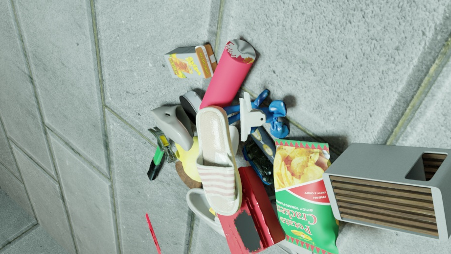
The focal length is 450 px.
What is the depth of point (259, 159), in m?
1.095
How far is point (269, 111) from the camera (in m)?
0.984
